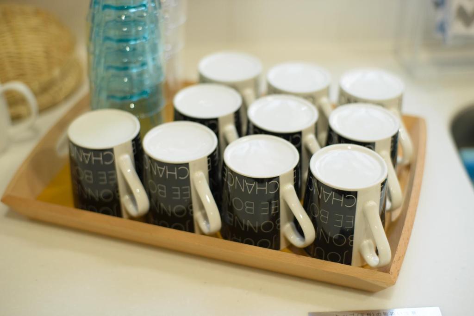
Pixel (38,68) farther than the white ceramic rim @ (349,147) by?
=> Approximately 8.7 in.
Estimate the distance between the camera and the mug handle @ (377,238).
=> Its depth is about 31.7 in.
Compute the norm of the vector from the black and white mug @ (348,205) to the mug handle @ (377,238).
=> About 1.8 in apart.
Is the black and white mug @ (348,205) more than 24 in from where the picture was taken? True or false?
=> true
how far away is the white ceramic rim @ (349,147) from pixel (38,68)
=> Approximately 18.4 in.
Quick one: pixel (23,36) or pixel (322,176), which is farther out from the camera?
=> Pixel (23,36) lies farther out.
What's the depth of pixel (406,227) in this frame?
=> That's 34.4 in.
